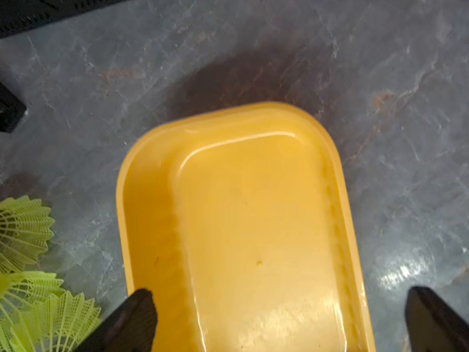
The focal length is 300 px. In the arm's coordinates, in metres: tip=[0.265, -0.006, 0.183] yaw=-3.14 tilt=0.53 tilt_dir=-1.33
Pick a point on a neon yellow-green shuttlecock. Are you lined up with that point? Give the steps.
Neon yellow-green shuttlecock: pixel (50, 330)
Where the gripper would land: (308, 208)
Error right in the image ≈ -0.228 m
Error up in the image ≈ -0.104 m
Image right, in the arm's axes = (cos(yaw), sin(yaw)) = (cos(-3.14), sin(-3.14)) = (-1.000, -0.002)
Image up, in the arm's axes = (-sin(yaw), cos(yaw)) = (0.002, -1.000)
Move = error right × image right + error up × image up = -0.228 × (-1.000, -0.002) + (-0.104) × (0.002, -1.000) = (0.228, 0.104) m
New position = tip + move = (0.265, -0.006) + (0.228, 0.104) = (0.493, 0.098) m
Distance to move = √(0.228² + 0.104²) = 0.251 m
Lined up (within 0.02 m)? 0.251 ≥ 0.02, so no
